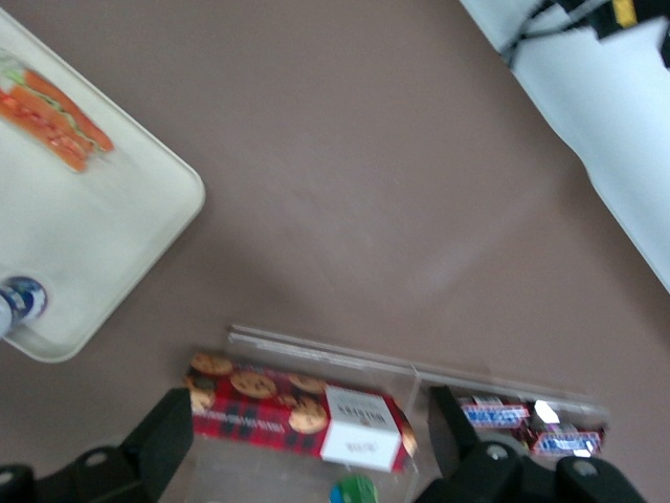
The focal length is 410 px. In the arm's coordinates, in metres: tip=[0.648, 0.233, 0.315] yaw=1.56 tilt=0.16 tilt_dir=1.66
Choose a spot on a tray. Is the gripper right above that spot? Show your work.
Tray: at (115, 240)
Spot straight below the gripper: (289, 267)
Error right in the picture ≈ -0.189 m
Error up in the picture ≈ 0.039 m
Picture right, in the arm's axes = (cos(yaw), sin(yaw)) = (cos(1.56), sin(1.56)) = (0.011, 1.000)
Picture up, in the arm's axes = (-sin(yaw), cos(yaw)) = (-1.000, 0.011)
Move = error right × picture right + error up × picture up = -0.189 × (0.011, 1.000) + 0.039 × (-1.000, 0.011) = (-0.041, -0.189) m
Target = tip + move = (0.648, 0.233) + (-0.041, -0.189) = (0.607, 0.044) m
Length of the move = √((-0.041)² + (-0.189)²) = 0.193 m
Lined up (within 0.02 m)? 0.193 ≥ 0.02, so no
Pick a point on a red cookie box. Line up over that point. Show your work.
Red cookie box: at (297, 408)
Spot straight below the gripper: (289, 267)
Error right in the picture ≈ 0.000 m
Error up in the picture ≈ -0.126 m
Picture right, in the arm's axes = (cos(yaw), sin(yaw)) = (cos(1.56), sin(1.56)) = (0.011, 1.000)
Picture up, in the arm's axes = (-sin(yaw), cos(yaw)) = (-1.000, 0.011)
Move = error right × picture right + error up × picture up = 0.000 × (0.011, 1.000) + (-0.126) × (-1.000, 0.011) = (0.126, -0.001) m
Target = tip + move = (0.648, 0.233) + (0.126, -0.001) = (0.774, 0.232) m
Length of the move = √(0.126² + (-0.001)²) = 0.126 m
Lined up before moving (within 0.02 m)? 0.126 ≥ 0.02, so no
